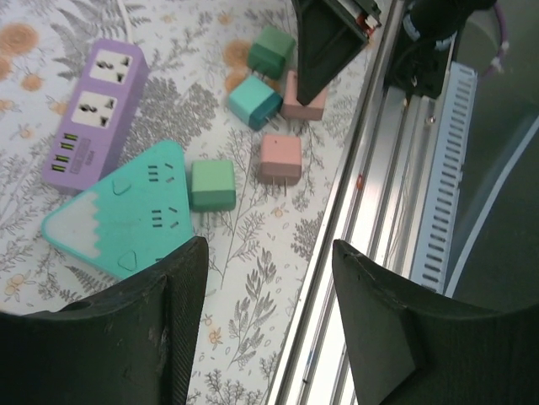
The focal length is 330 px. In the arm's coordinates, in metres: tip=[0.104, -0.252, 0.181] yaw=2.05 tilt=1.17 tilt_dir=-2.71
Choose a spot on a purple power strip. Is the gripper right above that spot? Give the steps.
Purple power strip: pixel (93, 134)
Where the gripper would land: (247, 275)
Gap right in the picture ≈ -0.148 m
Gap up in the picture ≈ 0.121 m
Picture right, in the arm's axes = (cos(yaw), sin(yaw)) = (cos(2.05), sin(2.05)) = (-0.461, 0.887)
Picture up, in the arm's axes = (-sin(yaw), cos(yaw)) = (-0.887, -0.461)
Move = gap right × picture right + gap up × picture up = -0.148 × (-0.461, 0.887) + 0.121 × (-0.887, -0.461) = (-0.039, -0.187) m
New position = tip + move = (0.104, -0.252) + (-0.039, -0.187) = (0.065, -0.439) m
Length of the move = √((-0.039)² + (-0.187)²) = 0.191 m
Lined up (within 0.02 m)? 0.191 ≥ 0.02, so no
